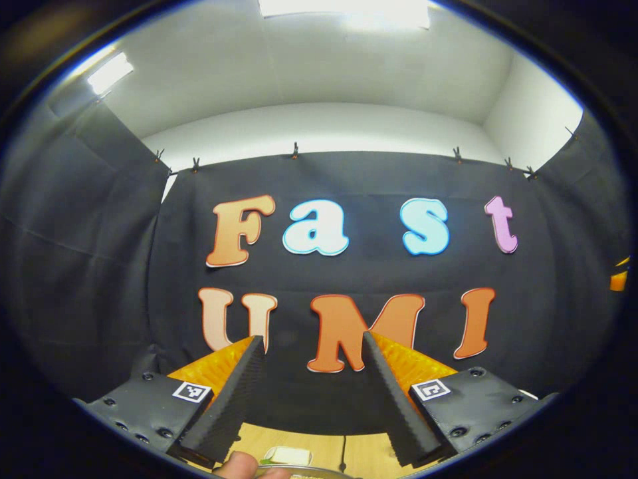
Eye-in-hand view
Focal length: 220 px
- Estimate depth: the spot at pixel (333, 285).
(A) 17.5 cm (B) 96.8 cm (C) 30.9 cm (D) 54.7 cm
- D
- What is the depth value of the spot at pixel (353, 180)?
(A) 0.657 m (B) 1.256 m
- A
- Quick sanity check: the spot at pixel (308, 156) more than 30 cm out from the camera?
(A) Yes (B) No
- A
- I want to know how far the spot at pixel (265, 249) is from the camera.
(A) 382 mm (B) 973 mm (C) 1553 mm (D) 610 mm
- D
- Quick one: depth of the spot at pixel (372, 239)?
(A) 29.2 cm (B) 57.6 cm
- B
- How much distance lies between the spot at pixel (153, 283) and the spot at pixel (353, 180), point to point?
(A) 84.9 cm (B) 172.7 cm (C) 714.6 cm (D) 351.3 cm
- A
